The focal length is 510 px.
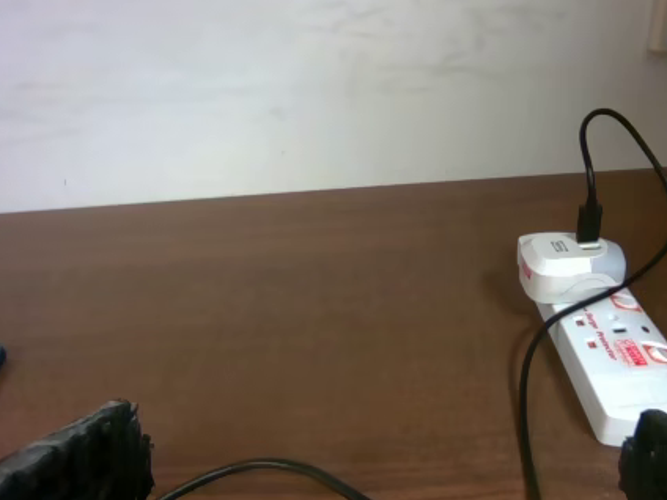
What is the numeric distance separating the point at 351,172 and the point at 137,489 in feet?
1.773

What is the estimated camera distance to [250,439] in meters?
0.313

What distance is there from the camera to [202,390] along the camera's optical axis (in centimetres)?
35.5

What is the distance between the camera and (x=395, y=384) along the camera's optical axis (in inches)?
13.19

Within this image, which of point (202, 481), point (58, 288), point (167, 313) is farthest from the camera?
point (58, 288)

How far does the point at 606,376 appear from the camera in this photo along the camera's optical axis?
281 mm

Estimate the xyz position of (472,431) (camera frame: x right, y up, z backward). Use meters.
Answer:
(0.082, -0.107, -0.294)

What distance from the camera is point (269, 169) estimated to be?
0.622m

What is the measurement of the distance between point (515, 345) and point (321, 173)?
343mm

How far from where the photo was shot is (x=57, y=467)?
0.250 feet

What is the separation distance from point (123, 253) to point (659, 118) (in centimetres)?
61.8

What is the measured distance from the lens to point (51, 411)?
0.357 meters

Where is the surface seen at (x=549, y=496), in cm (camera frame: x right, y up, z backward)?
(11.2, -12.7, -25.3)

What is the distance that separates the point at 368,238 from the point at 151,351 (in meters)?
0.222

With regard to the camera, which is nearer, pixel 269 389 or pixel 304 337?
pixel 269 389

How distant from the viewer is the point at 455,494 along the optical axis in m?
0.263

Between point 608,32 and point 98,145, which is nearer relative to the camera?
point 608,32

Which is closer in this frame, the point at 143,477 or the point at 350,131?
the point at 143,477

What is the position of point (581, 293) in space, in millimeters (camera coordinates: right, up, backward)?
(172, -30, -337)

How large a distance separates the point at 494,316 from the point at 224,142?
38.0 centimetres

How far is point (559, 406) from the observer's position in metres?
0.301

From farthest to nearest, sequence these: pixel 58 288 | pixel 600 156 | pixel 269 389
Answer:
pixel 600 156
pixel 58 288
pixel 269 389

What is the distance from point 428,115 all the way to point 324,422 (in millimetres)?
386
